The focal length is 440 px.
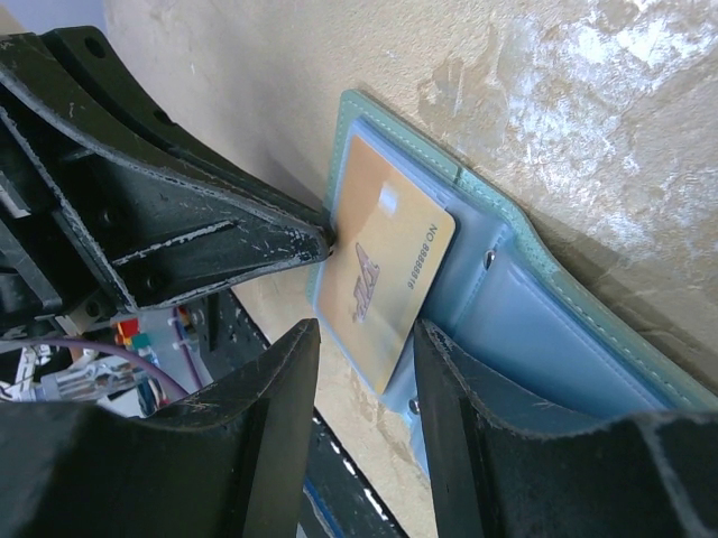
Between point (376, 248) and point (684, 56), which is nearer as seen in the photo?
point (684, 56)

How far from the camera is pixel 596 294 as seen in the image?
104 millimetres

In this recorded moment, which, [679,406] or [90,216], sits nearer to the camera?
[679,406]

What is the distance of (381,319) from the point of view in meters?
0.163

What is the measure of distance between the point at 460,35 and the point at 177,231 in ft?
0.388

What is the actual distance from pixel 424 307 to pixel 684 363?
7.1cm

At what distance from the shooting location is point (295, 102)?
193 mm

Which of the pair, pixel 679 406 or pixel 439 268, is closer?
pixel 679 406

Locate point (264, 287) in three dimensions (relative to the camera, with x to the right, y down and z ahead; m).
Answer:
(-0.065, 0.007, 0.275)

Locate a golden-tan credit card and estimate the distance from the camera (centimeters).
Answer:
(387, 263), 15.1 centimeters

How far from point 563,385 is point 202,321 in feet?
1.091

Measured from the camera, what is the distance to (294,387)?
0.336 feet

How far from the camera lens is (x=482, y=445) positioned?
0.063 meters

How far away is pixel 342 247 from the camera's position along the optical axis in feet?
0.566

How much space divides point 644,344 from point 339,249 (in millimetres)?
111

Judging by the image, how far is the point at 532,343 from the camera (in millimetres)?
110

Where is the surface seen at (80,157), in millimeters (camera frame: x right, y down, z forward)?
(-97, -40, 147)

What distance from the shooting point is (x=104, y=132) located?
0.144 meters
